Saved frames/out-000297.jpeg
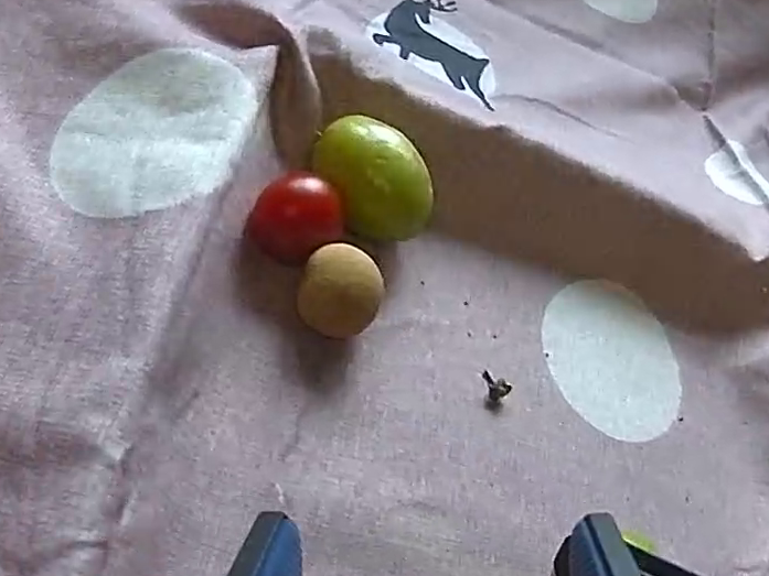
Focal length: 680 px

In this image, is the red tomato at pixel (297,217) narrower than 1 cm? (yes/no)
No.
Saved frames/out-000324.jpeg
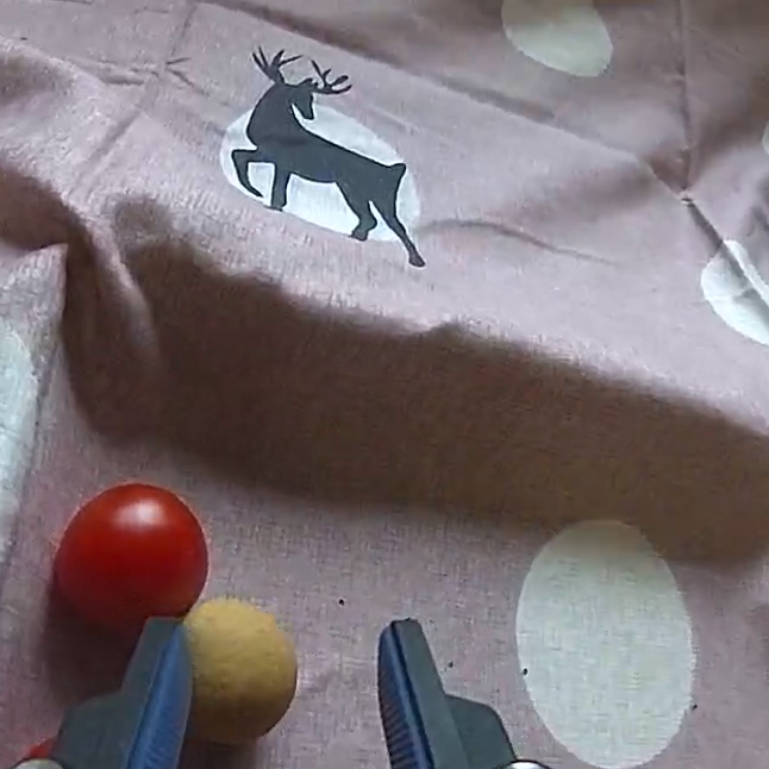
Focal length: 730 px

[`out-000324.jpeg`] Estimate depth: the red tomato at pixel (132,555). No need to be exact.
Around 13 cm.
